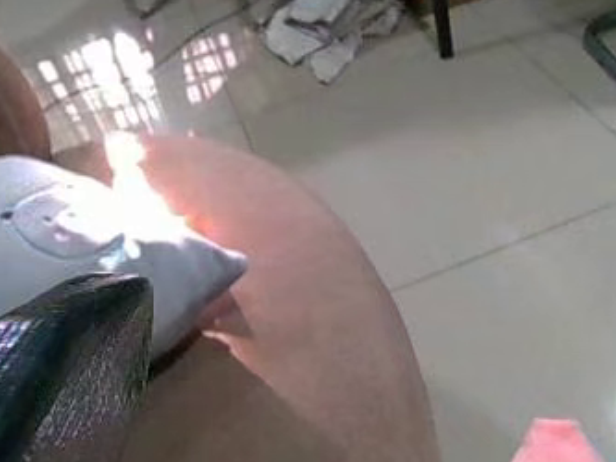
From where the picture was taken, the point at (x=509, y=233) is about 1.059 m away.
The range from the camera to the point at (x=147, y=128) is 1.453 m.
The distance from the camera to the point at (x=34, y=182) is 0.541 m.
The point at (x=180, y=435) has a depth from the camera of 0.492 m.
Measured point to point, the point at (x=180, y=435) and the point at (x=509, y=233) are 0.688 m apart.
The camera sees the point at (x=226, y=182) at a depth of 0.716 m.
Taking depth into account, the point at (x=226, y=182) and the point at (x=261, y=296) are 0.175 m apart.
